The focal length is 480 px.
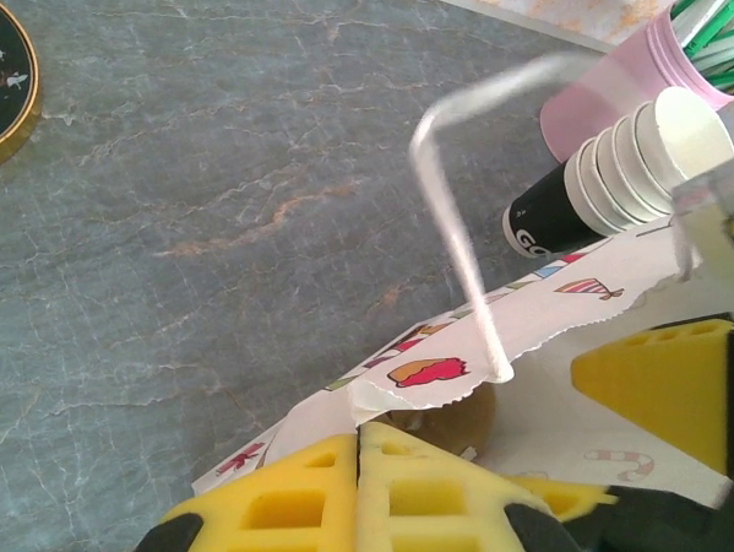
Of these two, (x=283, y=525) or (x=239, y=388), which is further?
(x=239, y=388)

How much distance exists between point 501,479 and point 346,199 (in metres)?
0.360

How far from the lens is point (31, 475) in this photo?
0.274 m

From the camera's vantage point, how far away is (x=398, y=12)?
0.504m

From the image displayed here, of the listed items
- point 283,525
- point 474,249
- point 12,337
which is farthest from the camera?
point 474,249

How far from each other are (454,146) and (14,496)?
44.1cm

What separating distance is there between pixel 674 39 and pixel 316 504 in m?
0.497

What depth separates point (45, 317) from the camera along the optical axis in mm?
298

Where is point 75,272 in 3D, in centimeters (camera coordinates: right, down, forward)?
(-19.2, -0.2, 31.2)

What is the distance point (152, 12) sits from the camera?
1.264ft

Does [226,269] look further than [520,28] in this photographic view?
No

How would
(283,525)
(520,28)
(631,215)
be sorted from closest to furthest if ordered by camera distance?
(283,525)
(631,215)
(520,28)

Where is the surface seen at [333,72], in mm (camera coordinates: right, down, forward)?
(-31, -189, 446)

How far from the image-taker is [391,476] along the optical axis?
0.071 metres

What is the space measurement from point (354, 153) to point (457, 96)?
0.153 meters

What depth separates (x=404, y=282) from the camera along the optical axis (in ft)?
1.366

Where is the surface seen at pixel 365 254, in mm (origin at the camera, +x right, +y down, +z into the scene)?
(-1, -18, 408)

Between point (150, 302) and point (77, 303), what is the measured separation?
43mm

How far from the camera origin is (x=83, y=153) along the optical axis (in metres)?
0.333

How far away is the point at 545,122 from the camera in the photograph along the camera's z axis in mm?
545

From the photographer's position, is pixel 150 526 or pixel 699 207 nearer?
pixel 699 207

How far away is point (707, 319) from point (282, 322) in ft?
0.865

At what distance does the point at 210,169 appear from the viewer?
14.55 inches
